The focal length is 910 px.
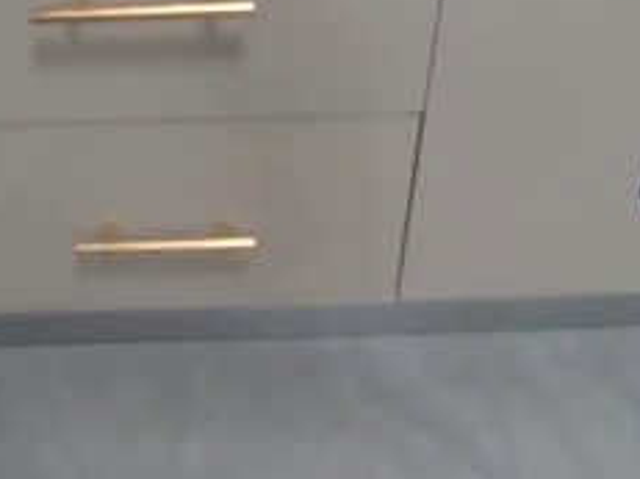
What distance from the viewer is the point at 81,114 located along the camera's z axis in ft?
2.234

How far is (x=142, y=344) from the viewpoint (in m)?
0.920

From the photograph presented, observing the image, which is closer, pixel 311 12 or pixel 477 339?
pixel 311 12

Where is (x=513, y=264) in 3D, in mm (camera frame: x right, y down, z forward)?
(179, 23, 866)

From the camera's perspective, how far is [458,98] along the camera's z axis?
0.712 meters

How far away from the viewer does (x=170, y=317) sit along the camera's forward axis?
0.896m

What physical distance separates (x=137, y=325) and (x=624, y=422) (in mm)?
477

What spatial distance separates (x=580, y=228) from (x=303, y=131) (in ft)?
0.940

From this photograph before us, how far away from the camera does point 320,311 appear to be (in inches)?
36.33

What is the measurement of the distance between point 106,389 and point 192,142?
0.984 ft

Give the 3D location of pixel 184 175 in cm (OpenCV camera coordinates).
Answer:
(-11.3, -5.3, 73.8)

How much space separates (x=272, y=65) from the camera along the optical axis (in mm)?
668

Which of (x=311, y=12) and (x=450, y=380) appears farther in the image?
(x=450, y=380)

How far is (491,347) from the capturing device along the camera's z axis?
931 mm

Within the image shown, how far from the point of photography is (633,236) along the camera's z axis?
33.71 inches

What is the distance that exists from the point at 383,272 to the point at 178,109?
0.883 feet

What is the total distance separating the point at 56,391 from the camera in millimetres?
877

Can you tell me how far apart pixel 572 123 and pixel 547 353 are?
280mm

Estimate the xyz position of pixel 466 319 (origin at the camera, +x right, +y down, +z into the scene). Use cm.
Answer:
(14.8, 8.1, 94.4)

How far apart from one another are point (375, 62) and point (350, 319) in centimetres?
33.4
